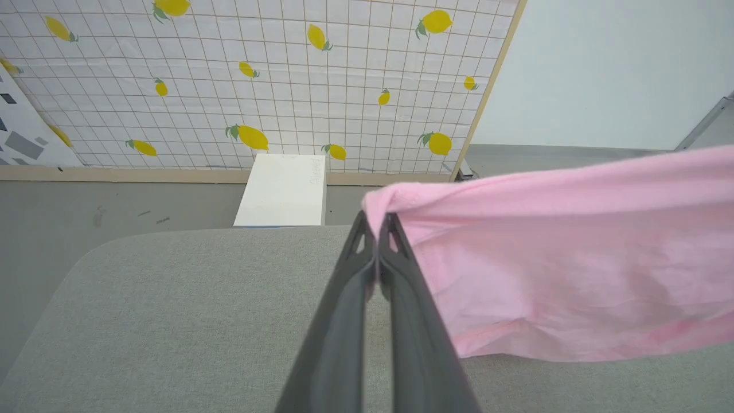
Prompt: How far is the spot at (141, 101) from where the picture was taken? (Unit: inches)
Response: 26.9 inches

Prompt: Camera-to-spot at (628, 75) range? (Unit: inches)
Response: 35.6 inches

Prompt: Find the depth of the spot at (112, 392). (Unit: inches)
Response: 10.8 inches

